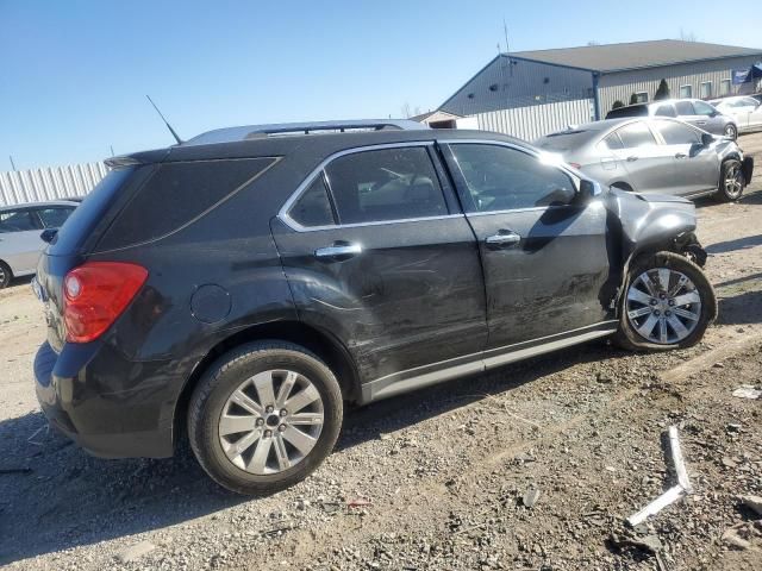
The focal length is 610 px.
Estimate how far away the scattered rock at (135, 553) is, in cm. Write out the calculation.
Edges: (118, 561), (151, 542)
Actual size ~ 18.2 cm
Size in the image = sqrt((151 - 118)**2 + (561 - 542)**2) = 38 px
Distance = focal length * actual size / size in the image = 610 * 18.2 / 38 = 292.2 cm
